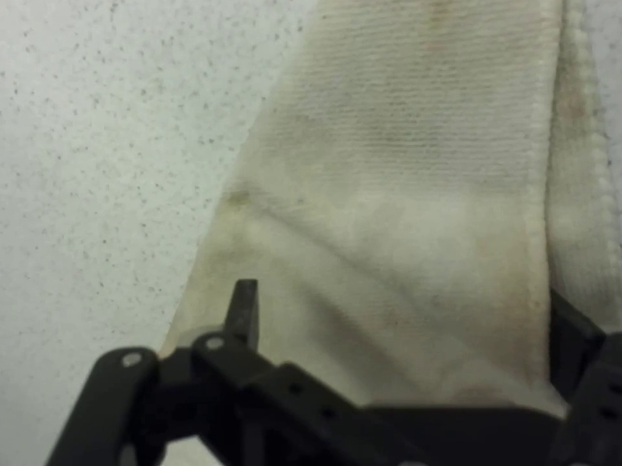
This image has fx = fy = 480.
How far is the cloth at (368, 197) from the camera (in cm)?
16.7
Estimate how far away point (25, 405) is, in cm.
33.9
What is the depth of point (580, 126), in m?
0.14
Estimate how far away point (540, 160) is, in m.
0.14
